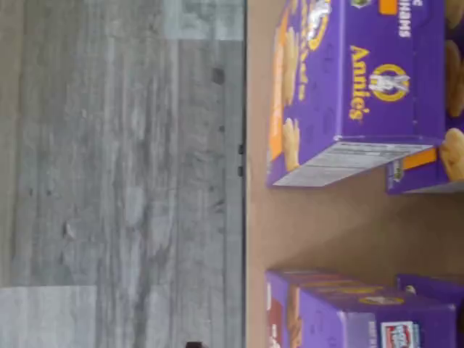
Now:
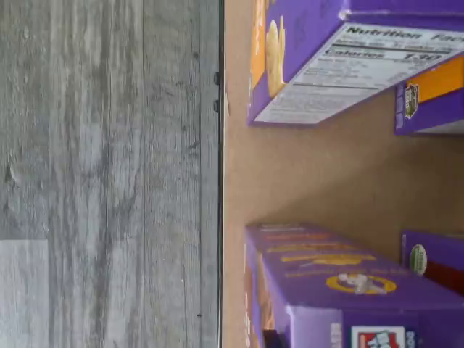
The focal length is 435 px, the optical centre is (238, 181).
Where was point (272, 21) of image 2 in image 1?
[289, 118]
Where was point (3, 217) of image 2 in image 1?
[59, 266]
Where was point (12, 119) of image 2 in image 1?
[70, 183]
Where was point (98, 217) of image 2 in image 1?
[139, 265]
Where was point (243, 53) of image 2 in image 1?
[262, 131]
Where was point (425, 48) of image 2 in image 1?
[392, 150]
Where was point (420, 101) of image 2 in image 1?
[405, 169]
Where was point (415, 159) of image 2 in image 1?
[405, 215]
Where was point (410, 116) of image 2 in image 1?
[398, 179]
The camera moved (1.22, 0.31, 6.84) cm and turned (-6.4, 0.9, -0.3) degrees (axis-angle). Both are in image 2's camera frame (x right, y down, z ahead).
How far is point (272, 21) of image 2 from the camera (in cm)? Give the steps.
Match in image 1: (289, 118)
Lens distortion: small
Corrected for the turn = (289, 118) rotated by (6.4, -0.9, 0.3) degrees = (284, 68)
Parallax in y = 68 - 21 = 47 px
Pixels from centre = 68 - 181 = -113 px
Depth = (focal length * move down - pixels from centre * move ahead) / parallax = (435 * 0.31 - (-113) * 6.84) / 47 = (134.85 - (-772.92)) / 47 = 907.77 / 47 = 19.3 cm
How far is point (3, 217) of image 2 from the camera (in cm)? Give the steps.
Match in image 1: (59, 266)
Lens distortion: small
Corrected for the turn = (59, 266) rotated by (6.4, -0.9, 0.3) degrees = (53, 216)
Parallax in x = 53 - 3 = 50 px
Pixels from centre = 53 - 238 = -185 px
Depth = (focal length * move right - pixels from centre * move ahead) / parallax = (435 * 1.22 - (-185) * 6.84) / 50 = (530.7 - (-1265.4)) / 50 = 1796.1 / 50 = 35.9 cm
